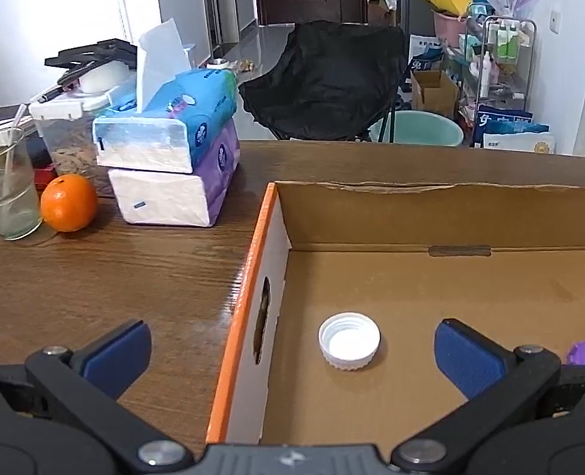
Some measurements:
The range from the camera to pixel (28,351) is 314 millimetres.
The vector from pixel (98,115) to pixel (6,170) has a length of 134 millimetres.
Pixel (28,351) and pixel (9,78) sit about 3327 millimetres from each other.
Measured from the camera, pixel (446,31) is 2269 millimetres away.
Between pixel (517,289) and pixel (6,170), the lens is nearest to pixel (517,289).
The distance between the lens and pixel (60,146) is 452 millimetres.
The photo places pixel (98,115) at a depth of 370 millimetres.
